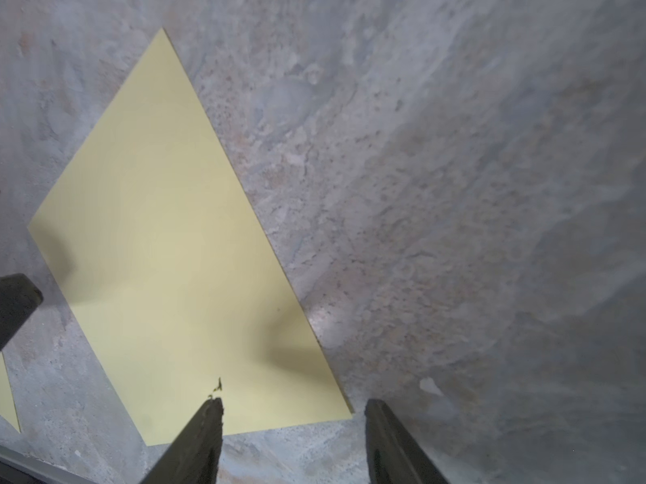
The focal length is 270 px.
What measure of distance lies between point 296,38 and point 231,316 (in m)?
0.095

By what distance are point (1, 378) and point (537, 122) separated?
1.309 ft

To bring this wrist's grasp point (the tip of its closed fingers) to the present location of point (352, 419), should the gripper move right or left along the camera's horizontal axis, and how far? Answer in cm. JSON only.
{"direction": "right", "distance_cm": 2.1}

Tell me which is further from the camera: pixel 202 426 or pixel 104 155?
pixel 104 155

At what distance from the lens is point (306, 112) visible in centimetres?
8.5

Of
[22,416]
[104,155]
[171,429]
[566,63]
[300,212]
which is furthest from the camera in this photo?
[22,416]

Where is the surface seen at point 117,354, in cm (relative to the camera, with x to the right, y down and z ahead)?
(-12.1, 6.1, 14.3)

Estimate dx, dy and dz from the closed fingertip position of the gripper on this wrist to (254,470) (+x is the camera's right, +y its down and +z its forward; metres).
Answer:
(-0.024, 0.051, 0.035)

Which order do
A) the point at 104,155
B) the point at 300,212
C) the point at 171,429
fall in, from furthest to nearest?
the point at 171,429
the point at 104,155
the point at 300,212

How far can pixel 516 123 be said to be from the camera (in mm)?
72

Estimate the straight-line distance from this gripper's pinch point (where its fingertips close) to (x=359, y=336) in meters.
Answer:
0.034

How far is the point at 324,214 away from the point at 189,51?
7.0 cm

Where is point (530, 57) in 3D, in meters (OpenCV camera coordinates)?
(0.046, -0.038, 0.069)

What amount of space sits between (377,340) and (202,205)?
80 millimetres

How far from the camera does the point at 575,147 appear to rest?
0.228 ft

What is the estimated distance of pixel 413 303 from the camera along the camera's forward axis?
0.087 meters

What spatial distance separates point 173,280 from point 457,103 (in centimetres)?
12.0

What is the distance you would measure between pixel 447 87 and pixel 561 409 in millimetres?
87

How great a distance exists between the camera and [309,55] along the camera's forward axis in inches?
3.20

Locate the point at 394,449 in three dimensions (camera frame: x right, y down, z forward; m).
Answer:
(0.018, 0.049, 0.069)

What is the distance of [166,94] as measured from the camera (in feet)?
0.321

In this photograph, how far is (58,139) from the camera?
0.121 meters

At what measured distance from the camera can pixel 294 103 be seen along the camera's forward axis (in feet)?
0.280

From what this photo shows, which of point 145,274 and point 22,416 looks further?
point 22,416

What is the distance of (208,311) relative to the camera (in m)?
0.114

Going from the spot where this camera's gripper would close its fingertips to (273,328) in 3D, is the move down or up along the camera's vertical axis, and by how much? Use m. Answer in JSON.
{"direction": "up", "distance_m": 0.023}
